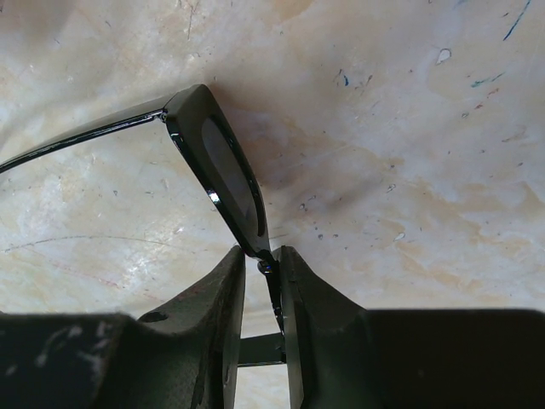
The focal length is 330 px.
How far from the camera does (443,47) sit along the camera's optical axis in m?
0.117

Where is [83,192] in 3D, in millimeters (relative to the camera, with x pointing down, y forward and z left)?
(-8, 166, 95)

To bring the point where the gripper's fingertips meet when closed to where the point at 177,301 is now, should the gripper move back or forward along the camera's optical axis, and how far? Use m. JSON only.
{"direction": "back", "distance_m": 0.062}

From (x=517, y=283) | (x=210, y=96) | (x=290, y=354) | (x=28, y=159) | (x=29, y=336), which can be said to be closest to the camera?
(x=29, y=336)

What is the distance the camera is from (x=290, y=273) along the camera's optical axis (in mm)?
110

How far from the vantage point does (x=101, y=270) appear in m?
0.199

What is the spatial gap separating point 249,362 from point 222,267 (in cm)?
9.3

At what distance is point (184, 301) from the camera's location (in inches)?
3.39

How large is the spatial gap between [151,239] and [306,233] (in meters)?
0.084

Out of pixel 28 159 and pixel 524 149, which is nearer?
pixel 524 149

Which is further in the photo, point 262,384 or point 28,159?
point 262,384

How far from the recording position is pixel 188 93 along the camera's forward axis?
0.370ft

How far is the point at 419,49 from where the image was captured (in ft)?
0.386

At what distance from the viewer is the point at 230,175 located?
0.391 feet

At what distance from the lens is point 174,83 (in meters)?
0.131

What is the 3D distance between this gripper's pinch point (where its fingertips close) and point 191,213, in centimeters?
4.6

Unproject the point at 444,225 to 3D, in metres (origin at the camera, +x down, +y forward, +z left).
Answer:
(0.009, 0.161, -0.083)

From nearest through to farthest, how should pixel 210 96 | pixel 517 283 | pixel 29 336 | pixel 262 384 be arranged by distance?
pixel 29 336, pixel 210 96, pixel 517 283, pixel 262 384

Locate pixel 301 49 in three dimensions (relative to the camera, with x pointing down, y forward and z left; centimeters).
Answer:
(-5.7, 12.1, -1.0)

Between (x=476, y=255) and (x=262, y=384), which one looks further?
(x=262, y=384)

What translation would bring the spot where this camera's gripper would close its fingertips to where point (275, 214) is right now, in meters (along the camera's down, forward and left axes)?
(-0.017, 0.016, -0.005)

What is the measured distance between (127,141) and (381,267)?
14.2cm

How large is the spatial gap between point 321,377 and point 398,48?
0.365ft

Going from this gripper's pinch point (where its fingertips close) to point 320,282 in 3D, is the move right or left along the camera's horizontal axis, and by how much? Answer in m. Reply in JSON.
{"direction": "right", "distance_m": 0.018}

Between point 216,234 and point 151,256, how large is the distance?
4.4cm

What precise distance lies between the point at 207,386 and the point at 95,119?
125mm

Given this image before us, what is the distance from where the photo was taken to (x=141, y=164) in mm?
154
